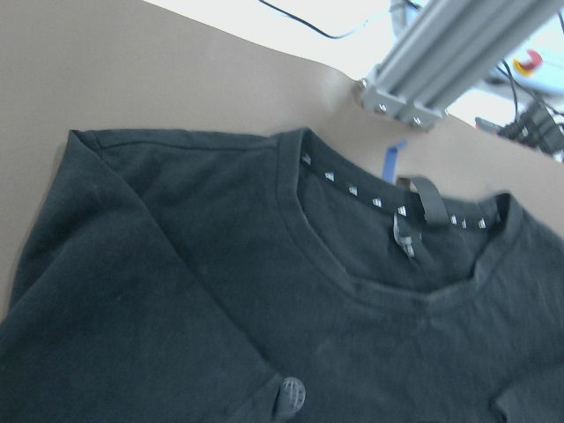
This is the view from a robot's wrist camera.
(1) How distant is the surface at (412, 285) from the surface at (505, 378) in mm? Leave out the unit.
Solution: 94
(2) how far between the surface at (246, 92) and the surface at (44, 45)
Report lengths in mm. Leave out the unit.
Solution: 136
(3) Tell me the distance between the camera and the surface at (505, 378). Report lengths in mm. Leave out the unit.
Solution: 291
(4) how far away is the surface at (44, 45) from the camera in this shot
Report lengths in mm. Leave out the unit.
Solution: 269
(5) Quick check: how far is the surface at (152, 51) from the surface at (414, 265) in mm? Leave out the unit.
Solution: 243
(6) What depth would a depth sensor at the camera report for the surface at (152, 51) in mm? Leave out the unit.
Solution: 293
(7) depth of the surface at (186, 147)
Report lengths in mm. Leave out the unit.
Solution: 274
